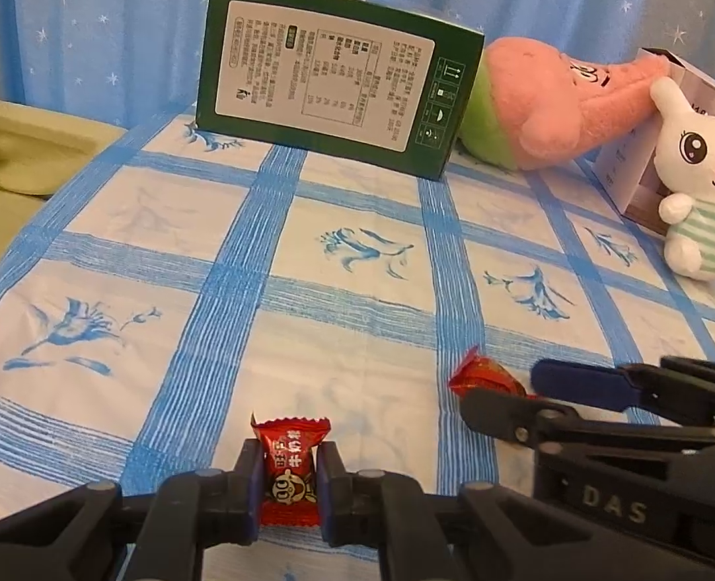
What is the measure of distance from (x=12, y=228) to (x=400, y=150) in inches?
29.29

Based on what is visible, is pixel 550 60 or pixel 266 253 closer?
pixel 266 253

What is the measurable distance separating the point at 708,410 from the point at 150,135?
39.1 centimetres

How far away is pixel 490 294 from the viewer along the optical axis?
0.946ft

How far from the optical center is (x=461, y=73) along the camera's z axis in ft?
1.11

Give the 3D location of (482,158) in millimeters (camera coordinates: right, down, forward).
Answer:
(124, -129, 461)

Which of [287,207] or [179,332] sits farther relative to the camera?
[287,207]

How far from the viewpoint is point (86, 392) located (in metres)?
0.17

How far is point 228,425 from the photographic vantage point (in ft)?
0.59

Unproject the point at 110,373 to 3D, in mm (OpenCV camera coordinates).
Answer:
(-99, 33, 180)

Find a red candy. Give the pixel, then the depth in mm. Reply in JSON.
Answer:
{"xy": [291, 476], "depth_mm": 137}

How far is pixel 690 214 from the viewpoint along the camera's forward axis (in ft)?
1.25

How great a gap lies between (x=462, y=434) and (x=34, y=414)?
0.18m

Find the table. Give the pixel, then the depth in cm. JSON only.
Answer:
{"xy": [148, 258], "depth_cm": 23.8}

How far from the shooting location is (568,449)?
0.14 m

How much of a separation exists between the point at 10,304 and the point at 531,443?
23.0 cm

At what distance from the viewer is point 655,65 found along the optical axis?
39.6cm

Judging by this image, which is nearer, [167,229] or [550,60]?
[167,229]

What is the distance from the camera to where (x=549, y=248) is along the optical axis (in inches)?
14.08
